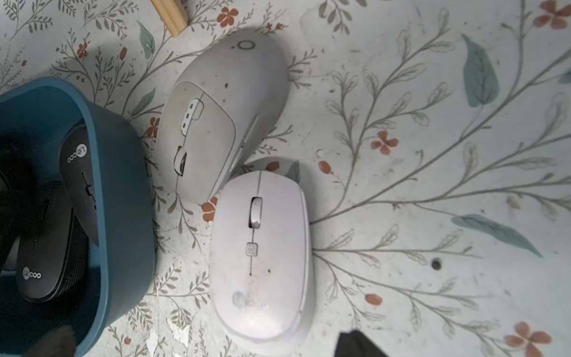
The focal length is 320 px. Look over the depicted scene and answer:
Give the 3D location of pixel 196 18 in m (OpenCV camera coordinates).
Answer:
(-0.065, -0.109, 0.220)

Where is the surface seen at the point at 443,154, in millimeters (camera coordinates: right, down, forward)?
(77, -12, 188)

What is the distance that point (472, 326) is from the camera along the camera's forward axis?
0.184 m

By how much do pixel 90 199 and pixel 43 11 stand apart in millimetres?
195

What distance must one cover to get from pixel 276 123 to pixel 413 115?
7.4 centimetres

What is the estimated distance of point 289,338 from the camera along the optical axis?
176mm

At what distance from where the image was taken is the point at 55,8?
25.0 centimetres

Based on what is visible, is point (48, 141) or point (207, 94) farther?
point (48, 141)

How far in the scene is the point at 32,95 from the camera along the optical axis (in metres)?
0.179

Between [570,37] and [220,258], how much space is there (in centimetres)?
19.4

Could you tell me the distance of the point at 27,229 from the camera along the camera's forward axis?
213mm

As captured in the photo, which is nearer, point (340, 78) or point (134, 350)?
point (340, 78)

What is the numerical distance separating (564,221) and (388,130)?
0.080 metres

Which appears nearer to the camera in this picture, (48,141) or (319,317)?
(319,317)

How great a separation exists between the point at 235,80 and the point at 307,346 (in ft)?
0.495

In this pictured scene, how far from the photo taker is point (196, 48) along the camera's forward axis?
8.63 inches

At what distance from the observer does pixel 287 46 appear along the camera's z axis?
8.11 inches

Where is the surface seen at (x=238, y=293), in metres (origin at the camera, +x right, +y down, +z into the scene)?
(-0.027, 0.059, 0.176)

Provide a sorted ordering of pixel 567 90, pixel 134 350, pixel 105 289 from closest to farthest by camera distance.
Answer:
1. pixel 105 289
2. pixel 567 90
3. pixel 134 350

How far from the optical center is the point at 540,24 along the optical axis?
18.1cm

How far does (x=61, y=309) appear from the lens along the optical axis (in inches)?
8.66

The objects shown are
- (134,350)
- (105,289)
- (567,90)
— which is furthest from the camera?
(134,350)

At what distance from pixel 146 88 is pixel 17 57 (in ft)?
0.550
